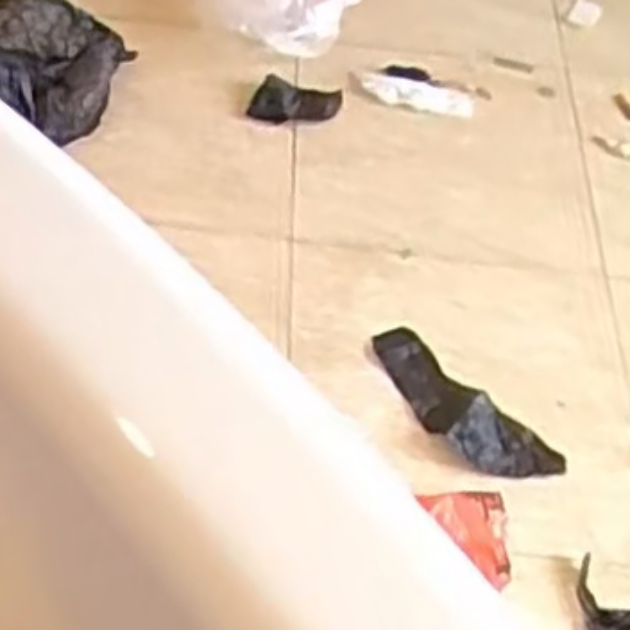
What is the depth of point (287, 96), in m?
1.16
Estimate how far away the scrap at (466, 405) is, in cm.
94.9
